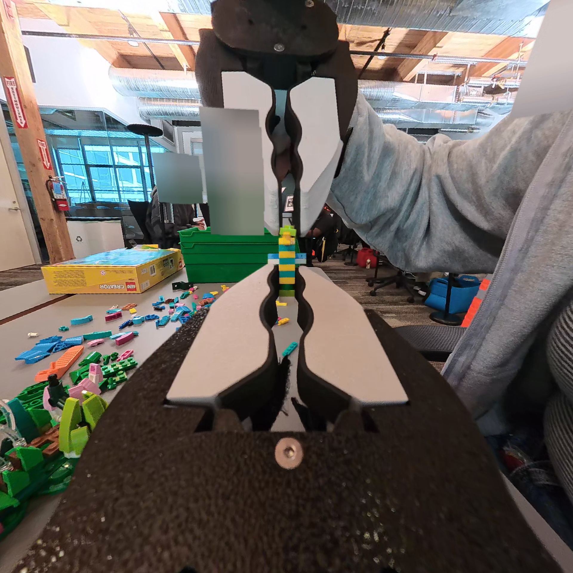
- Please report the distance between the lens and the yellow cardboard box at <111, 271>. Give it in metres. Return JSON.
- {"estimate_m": 0.51}
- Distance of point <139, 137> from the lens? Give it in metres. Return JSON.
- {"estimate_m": 4.69}
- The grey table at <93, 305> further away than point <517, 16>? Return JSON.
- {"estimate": false}
